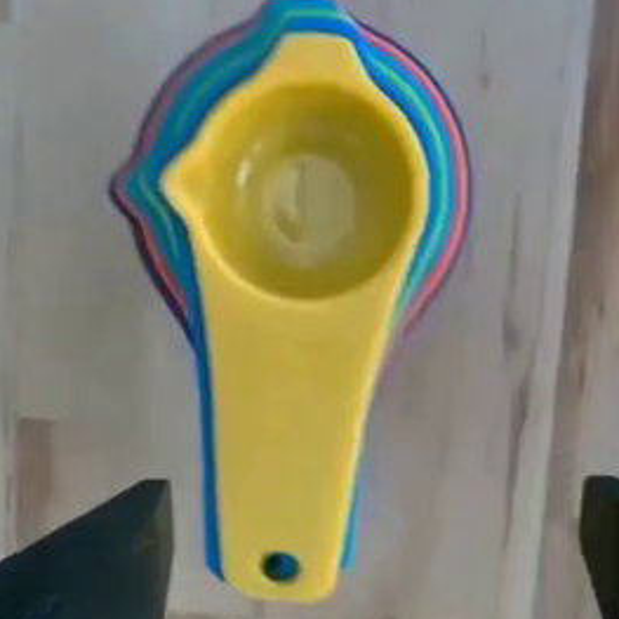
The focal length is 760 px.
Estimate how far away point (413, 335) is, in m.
0.246
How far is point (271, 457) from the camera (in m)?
0.183
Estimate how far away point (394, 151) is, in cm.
17.1
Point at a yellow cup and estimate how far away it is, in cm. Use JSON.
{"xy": [297, 189], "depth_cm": 18.0}
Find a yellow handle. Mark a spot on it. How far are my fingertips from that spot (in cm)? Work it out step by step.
Where the fingertips would meet: at (385, 510), depth ≈ 10.9 cm
Yellow handle: at (281, 483), depth ≈ 18.5 cm
Forward = object depth - fingertip depth = 18.5 - 10.9 = 7.6 cm
Right of the fingertips ≈ -1.8 cm
Down from the fingertips ≈ 0.7 cm
Total distance = √(forward² + right² + down²) = √(7.6² + (-1.8)² + 0.7²) = 7.8 cm
